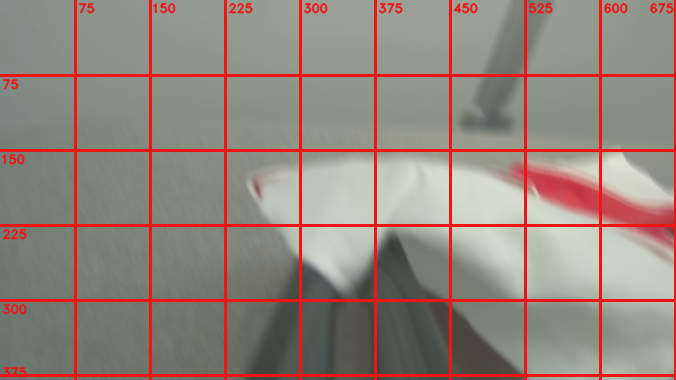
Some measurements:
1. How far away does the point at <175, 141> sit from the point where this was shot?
0.321 m
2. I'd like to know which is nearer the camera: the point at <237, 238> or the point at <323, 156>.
the point at <237, 238>
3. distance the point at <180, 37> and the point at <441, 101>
0.472 m
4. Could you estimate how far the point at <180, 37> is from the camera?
0.579 m
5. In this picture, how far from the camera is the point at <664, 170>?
0.383 m
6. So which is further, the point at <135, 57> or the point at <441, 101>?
the point at <441, 101>
